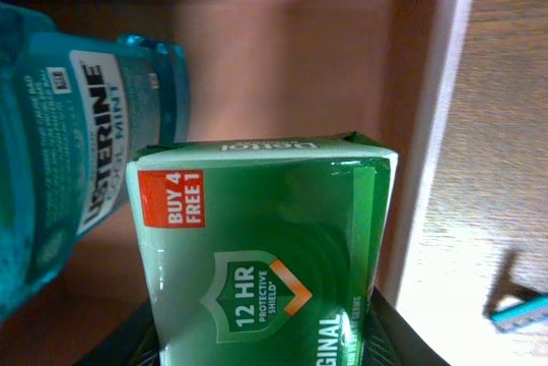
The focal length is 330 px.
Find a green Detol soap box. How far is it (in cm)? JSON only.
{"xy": [259, 212], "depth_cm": 6.4}
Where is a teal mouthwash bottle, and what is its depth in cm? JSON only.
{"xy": [52, 101], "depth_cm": 7.8}
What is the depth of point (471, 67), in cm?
16.6
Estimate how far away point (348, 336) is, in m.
0.073
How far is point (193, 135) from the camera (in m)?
0.193
